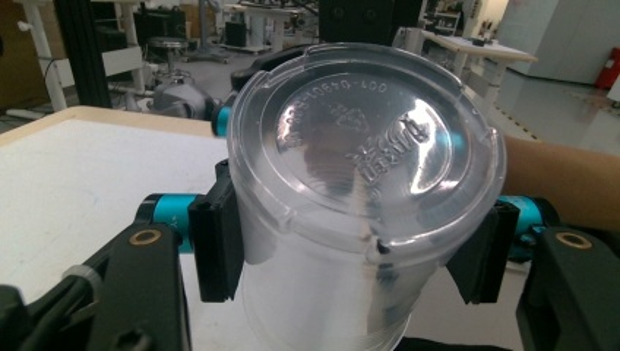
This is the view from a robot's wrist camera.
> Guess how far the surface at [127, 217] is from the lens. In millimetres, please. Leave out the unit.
342
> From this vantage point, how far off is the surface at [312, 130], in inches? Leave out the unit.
2.9
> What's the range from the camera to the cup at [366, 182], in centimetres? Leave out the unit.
6.7
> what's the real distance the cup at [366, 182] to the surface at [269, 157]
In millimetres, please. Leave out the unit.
21
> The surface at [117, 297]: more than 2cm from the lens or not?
yes
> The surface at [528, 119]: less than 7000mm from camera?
yes
